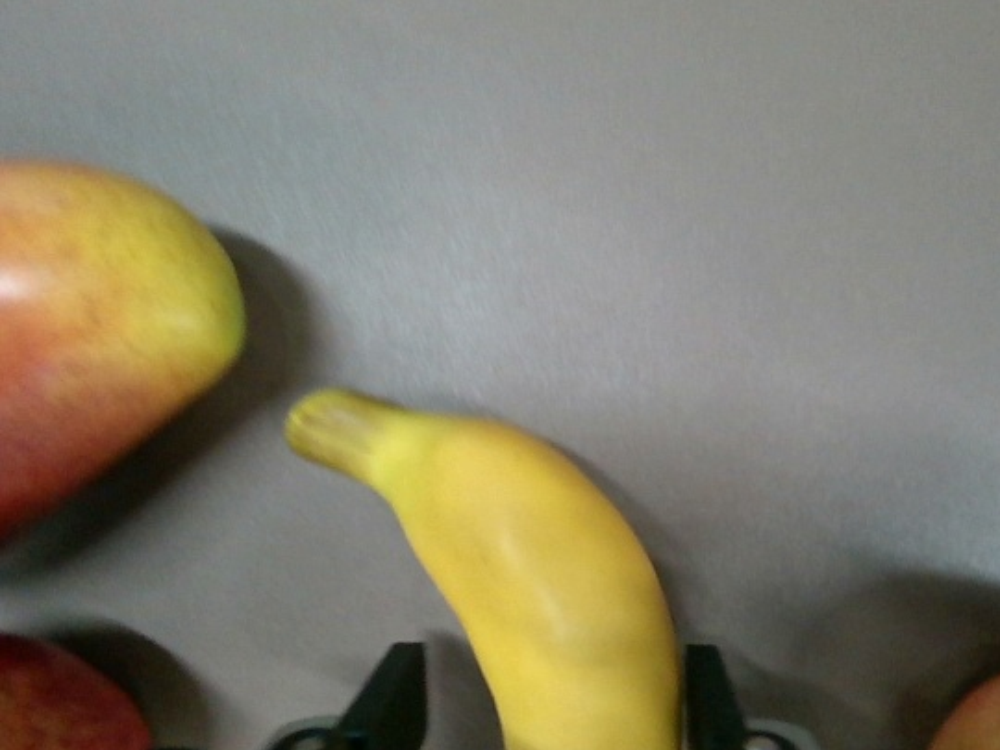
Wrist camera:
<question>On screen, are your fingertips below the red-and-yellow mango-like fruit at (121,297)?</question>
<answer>Yes.</answer>
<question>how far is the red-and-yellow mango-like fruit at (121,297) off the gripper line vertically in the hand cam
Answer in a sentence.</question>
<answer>In the eye-in-hand camera, the up/down gap between the gripper's aim and the red-and-yellow mango-like fruit at (121,297) is 9 cm up.</answer>
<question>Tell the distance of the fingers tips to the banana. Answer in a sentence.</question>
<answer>Measured from the fingertips, the banana is 5 cm away.</answer>
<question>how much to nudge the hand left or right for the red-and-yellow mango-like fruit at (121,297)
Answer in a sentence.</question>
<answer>With respect to the gripper tips, the lateral displacement of the red-and-yellow mango-like fruit at (121,297) is 7 cm left.</answer>
